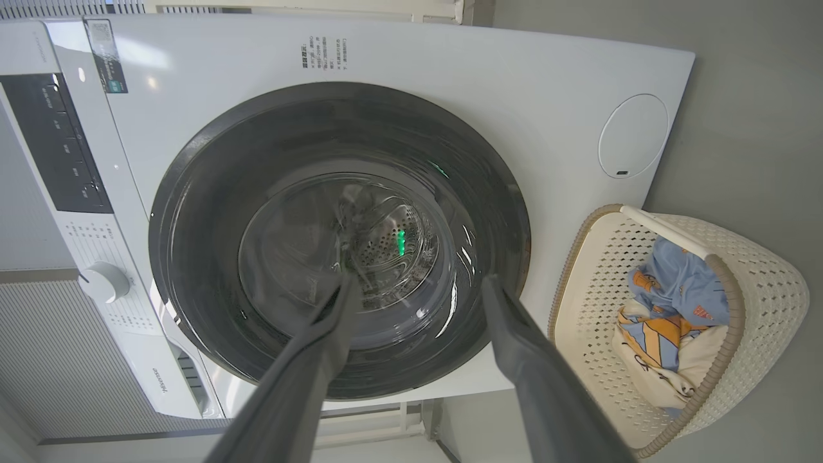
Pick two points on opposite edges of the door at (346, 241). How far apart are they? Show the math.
Actual span: about 44.5 cm
Opposite edges: (154, 201), (525, 278)
Span in the image = sqrt((525 - 154)^2 + (278 - 201)^2) = 379 px
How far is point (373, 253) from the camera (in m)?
0.483
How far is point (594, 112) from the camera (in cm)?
38.3
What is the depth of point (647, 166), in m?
0.430
